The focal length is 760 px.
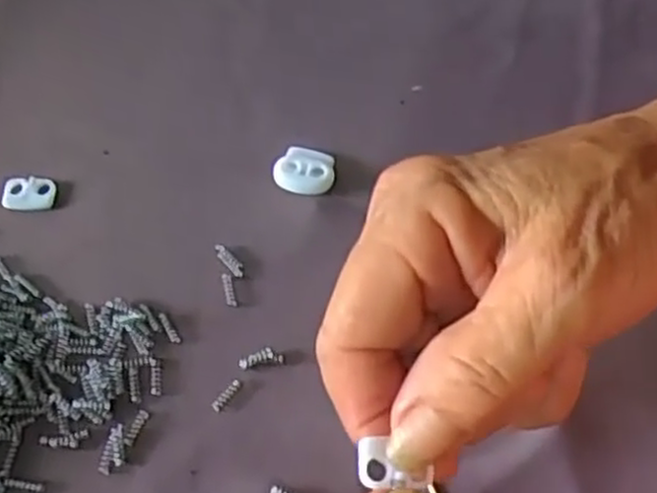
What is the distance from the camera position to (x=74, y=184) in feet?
0.941

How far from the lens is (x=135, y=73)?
1.017ft

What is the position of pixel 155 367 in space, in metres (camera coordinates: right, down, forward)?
(-0.057, 0.040, 0.254)

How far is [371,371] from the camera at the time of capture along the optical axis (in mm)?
180

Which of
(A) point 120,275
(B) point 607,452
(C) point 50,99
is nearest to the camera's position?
(B) point 607,452

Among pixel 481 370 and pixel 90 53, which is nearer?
pixel 481 370

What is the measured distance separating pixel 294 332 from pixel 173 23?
149 mm

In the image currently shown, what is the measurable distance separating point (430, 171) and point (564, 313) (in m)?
0.046

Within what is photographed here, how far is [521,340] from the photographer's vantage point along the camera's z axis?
164 mm

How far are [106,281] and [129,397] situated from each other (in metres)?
0.044

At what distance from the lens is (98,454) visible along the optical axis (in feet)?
0.796

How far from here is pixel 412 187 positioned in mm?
181

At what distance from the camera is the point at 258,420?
0.246 metres

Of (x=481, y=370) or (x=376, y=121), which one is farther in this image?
(x=376, y=121)

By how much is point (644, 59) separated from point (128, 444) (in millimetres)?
245

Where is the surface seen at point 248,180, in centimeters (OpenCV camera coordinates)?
(-3.0, -2.5, 28.8)

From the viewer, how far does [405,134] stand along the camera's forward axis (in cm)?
29.9

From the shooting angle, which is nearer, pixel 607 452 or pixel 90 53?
pixel 607 452

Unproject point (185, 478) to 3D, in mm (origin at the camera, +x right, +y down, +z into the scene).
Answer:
(-44, 72, 238)

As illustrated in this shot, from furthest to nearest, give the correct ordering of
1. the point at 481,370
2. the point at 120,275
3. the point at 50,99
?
1. the point at 50,99
2. the point at 120,275
3. the point at 481,370

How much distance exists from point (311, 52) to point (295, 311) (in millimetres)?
113

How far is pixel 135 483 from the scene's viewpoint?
23.8 cm

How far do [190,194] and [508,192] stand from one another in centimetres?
14.4
